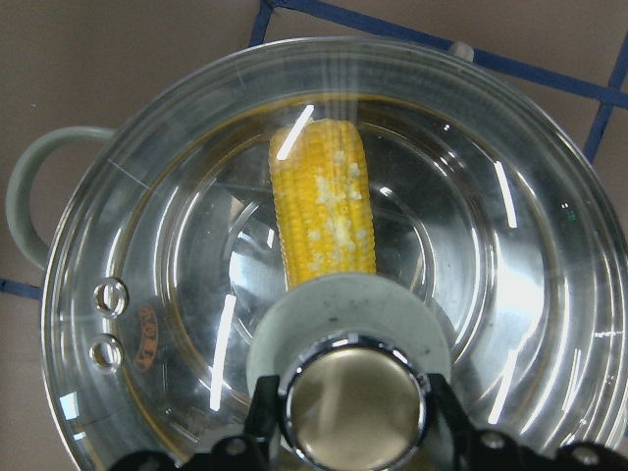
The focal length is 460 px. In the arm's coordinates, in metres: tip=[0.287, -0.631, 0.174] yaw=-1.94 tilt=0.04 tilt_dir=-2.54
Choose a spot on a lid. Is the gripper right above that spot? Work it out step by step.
Lid: pixel (419, 113)
Spot straight below the gripper: (349, 399)
Offset right in the image ≈ 0.036 m
Offset up in the image ≈ 0.104 m
Image right, in the arm's axes = (cos(yaw), sin(yaw)) = (cos(-1.94), sin(-1.94)) = (-0.361, -0.933)
Image up, in the arm's axes = (-sin(yaw), cos(yaw)) = (0.933, -0.361)
Move = offset right · image right + offset up · image up = 0.036 · (-0.361, -0.933) + 0.104 · (0.933, -0.361) = (0.084, -0.071) m
Goal = tip + move = (0.287, -0.631) + (0.084, -0.071) = (0.371, -0.702) m
Distance to move = √(0.084² + (-0.071)²) = 0.110 m
Lined up (within 0.02 m)? 0.110 ≥ 0.02, so no
